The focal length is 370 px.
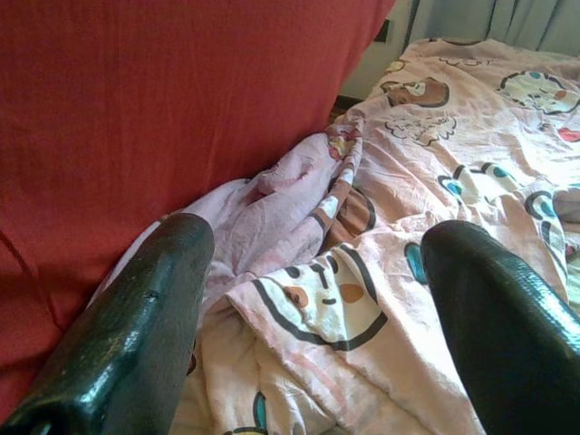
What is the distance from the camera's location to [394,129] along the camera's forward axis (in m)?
0.778

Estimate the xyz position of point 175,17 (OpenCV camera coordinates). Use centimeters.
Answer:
(-8.7, -15.3, 28.0)

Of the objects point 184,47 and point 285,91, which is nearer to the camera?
point 184,47

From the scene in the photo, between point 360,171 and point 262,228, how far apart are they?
0.271 metres

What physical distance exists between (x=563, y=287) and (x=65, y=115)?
53.3cm

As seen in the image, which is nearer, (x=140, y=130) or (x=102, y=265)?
(x=140, y=130)

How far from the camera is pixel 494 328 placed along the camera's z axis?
69 mm

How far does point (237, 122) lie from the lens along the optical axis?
46.9 centimetres

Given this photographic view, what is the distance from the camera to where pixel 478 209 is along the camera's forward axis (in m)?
0.523

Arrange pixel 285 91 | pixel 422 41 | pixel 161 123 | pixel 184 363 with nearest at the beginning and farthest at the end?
pixel 184 363
pixel 161 123
pixel 285 91
pixel 422 41

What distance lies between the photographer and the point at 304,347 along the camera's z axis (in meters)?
0.367

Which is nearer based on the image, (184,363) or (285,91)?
(184,363)

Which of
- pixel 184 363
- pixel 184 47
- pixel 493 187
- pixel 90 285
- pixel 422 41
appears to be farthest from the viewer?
pixel 422 41

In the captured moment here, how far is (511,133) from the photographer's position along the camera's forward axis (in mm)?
771

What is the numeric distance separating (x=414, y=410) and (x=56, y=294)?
1.200ft

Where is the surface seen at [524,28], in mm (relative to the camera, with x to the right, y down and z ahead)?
(802, -637, 1228)

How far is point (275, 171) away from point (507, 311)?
0.499 metres

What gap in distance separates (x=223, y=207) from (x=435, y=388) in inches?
13.48

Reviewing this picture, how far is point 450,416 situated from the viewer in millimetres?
338

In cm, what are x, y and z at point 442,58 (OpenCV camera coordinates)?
(46.1, -47.2, 108.6)

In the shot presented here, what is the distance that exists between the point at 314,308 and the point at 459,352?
31.3cm

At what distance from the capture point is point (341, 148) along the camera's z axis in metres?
0.704

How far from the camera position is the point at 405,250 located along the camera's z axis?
444mm
